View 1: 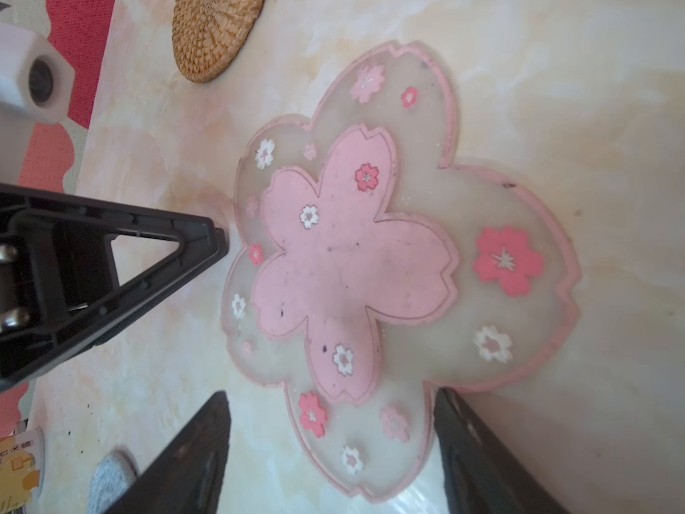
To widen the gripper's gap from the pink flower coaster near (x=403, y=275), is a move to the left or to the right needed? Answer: Left
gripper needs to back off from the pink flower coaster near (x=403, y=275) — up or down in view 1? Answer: Down
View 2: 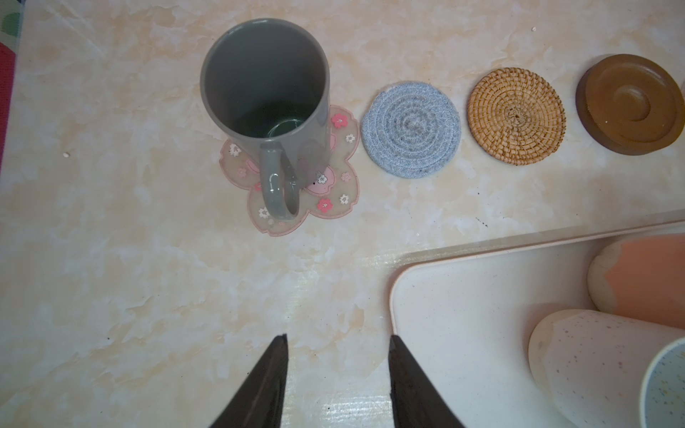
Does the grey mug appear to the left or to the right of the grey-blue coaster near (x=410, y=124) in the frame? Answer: Left
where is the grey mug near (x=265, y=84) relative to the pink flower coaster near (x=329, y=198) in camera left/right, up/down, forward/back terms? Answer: Left 5 cm; up 9 cm; back 5 cm
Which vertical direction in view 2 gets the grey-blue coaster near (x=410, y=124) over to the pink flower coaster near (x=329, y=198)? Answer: Down
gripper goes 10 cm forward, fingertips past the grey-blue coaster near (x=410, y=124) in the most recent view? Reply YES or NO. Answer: NO
